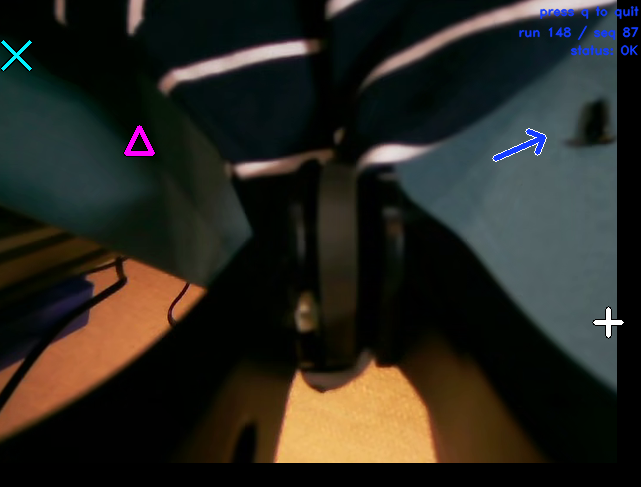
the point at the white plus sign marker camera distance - 16.3 cm
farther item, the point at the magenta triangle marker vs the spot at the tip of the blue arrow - the point at the magenta triangle marker
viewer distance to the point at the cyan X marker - 19.0 cm
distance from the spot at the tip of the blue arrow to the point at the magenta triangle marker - 14.7 cm
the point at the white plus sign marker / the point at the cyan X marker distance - 24.2 cm
